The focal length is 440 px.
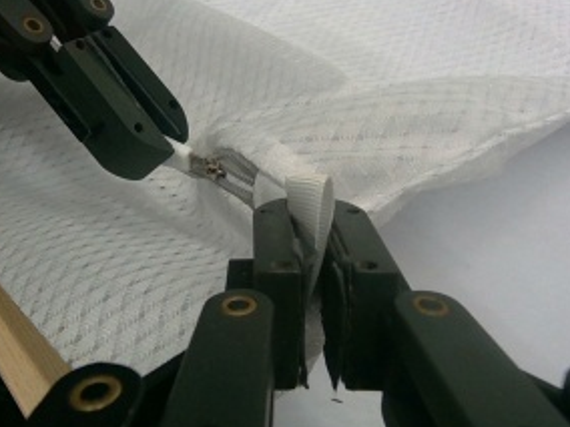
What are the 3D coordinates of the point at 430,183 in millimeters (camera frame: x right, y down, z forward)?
(61, -13, 186)

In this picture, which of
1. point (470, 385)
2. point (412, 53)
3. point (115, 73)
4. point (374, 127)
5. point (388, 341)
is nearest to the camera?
point (470, 385)

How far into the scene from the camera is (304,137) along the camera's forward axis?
0.191 m

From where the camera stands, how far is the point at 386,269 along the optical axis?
0.077 metres

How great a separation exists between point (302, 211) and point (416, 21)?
0.682 ft

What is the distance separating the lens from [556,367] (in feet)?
0.539

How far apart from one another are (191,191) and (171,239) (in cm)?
2.3

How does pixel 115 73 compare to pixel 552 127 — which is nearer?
pixel 115 73

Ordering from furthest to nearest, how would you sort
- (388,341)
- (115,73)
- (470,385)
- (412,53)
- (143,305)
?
(412,53) → (143,305) → (115,73) → (388,341) → (470,385)

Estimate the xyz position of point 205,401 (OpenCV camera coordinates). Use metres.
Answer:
(-0.009, 0.022, 0.051)

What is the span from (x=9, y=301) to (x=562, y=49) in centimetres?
31.0

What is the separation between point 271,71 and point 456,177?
0.106 meters

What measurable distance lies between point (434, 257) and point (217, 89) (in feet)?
0.441

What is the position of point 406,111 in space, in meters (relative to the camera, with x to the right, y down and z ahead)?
(0.054, -0.045, 0.196)

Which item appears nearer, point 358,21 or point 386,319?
point 386,319

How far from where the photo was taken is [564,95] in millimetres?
212

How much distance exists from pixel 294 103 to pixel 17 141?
0.459 ft

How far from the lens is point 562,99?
0.210 m

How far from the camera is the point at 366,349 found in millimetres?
77

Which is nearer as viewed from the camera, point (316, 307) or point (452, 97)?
point (316, 307)

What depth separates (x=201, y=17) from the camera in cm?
24.7

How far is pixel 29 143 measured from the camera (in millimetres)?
211

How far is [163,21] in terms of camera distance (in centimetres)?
25.1
